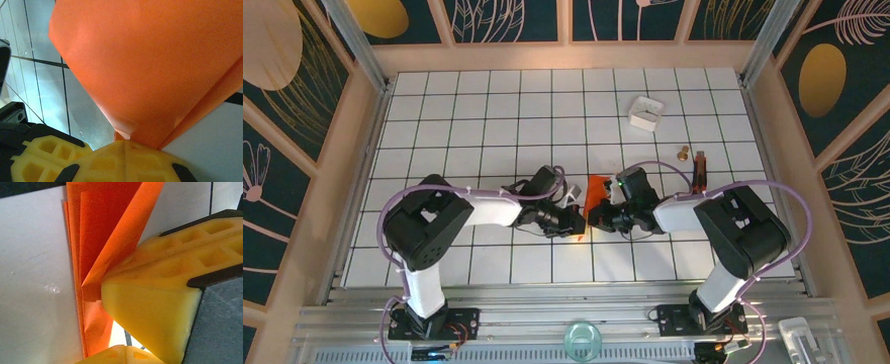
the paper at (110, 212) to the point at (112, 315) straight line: 1.6 inches
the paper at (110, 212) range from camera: 3.1 inches
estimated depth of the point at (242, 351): 2.6 inches
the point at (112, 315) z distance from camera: 3.2 inches
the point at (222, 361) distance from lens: 2.7 inches
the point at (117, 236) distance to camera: 3.1 inches
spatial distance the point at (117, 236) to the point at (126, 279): 0.7 inches
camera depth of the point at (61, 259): 2.7 inches
